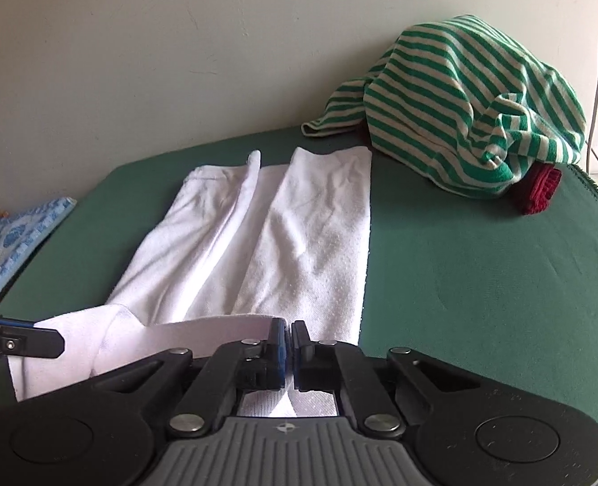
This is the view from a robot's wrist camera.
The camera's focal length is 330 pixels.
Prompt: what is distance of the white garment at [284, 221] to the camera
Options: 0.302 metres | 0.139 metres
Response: 0.302 metres

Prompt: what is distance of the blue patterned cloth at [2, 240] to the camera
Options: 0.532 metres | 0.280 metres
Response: 0.532 metres

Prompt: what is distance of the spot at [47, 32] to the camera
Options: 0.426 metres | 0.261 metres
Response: 0.426 metres

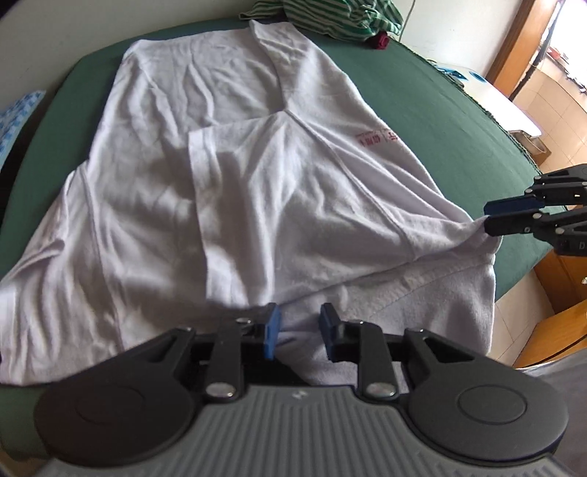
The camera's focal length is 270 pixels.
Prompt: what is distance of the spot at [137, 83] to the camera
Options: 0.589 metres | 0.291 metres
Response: 0.291 metres

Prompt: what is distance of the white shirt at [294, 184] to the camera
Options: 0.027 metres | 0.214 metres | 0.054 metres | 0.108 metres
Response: 0.214 metres

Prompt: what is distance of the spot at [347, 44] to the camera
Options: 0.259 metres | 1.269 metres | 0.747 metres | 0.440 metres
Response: 0.440 metres

